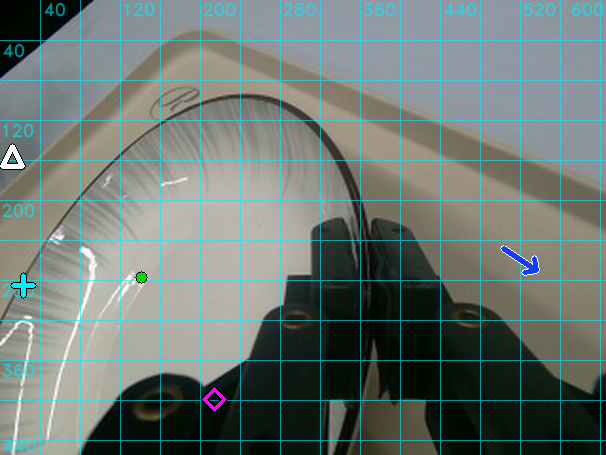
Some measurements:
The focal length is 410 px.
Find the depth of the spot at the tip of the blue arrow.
13.3 cm
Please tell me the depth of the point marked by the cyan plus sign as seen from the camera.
19.0 cm
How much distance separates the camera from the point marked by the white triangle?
31.8 cm
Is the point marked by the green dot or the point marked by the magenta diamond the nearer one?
the point marked by the magenta diamond
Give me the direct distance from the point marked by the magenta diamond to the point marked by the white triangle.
33.6 cm
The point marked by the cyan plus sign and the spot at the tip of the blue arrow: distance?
21.2 cm
